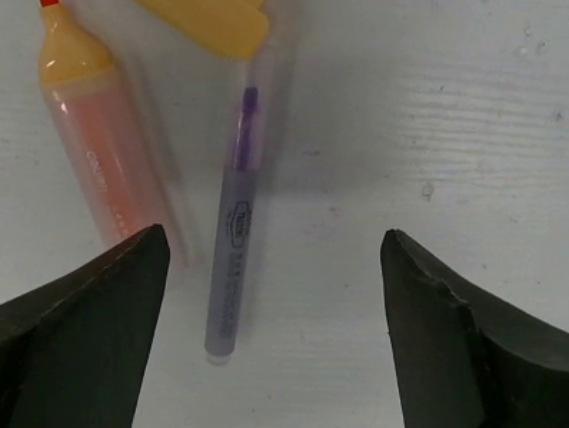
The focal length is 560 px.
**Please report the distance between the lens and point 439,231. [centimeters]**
19.1

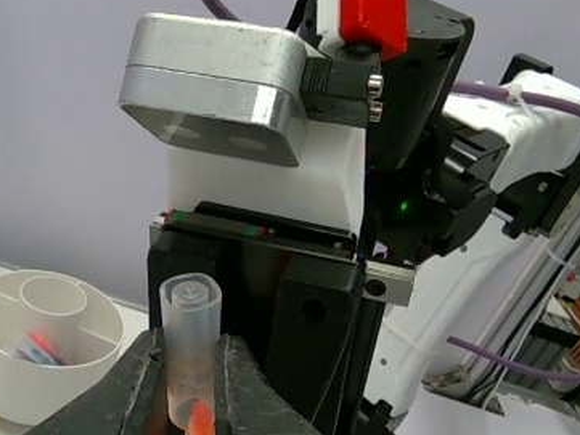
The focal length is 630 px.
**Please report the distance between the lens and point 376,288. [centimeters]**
18.9

